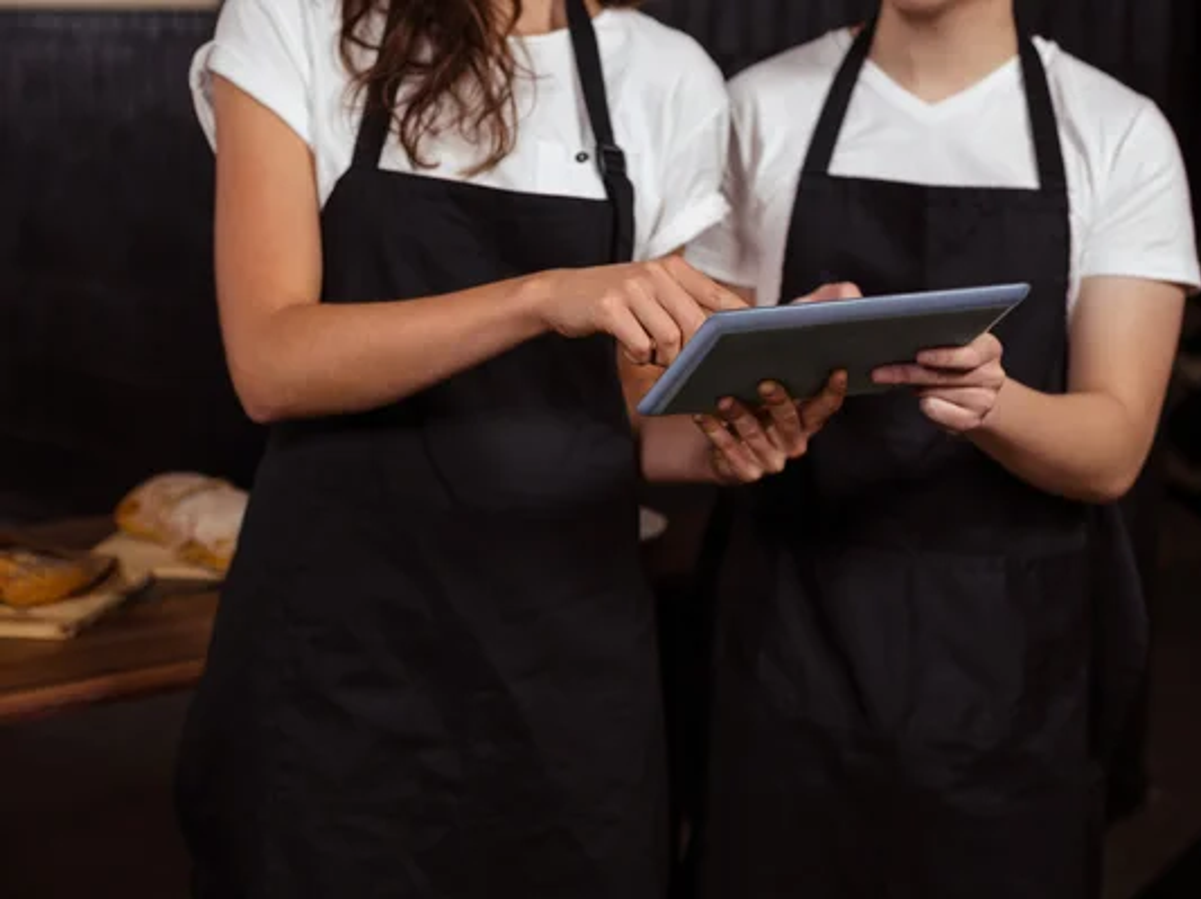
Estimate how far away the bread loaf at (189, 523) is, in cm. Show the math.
Edges: (118, 504), (236, 545)
Physical span ≈ 12.3 cm
Apparent span = √((236 - 118)² + (545 - 504)²) = 125 px
Focal length ≈ 3040 px
Depth = focal length × physical span / apparent span = 3040 × 12.3 / 125 = 299.1 cm
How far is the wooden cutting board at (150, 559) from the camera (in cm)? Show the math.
Edges: (111, 534), (219, 581)
Physical span ≈ 11.5 cm
Apparent span = √((219 - 111)² + (581 - 534)²) = 118 px
Depth = focal length × physical span / apparent span = 3040 × 11.5 / 118 = 296.3 cm
